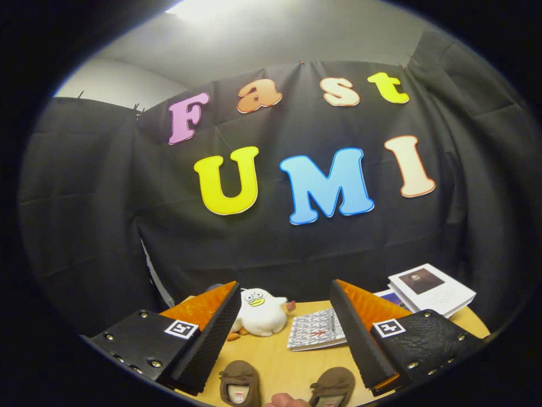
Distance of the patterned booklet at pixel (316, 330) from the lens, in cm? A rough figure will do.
37 cm.
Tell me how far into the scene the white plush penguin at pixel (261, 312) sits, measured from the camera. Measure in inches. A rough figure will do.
17 in.
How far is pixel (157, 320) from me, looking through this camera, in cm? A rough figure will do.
6 cm.
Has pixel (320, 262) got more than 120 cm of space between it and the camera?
No.
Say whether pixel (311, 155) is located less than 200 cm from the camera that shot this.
Yes.
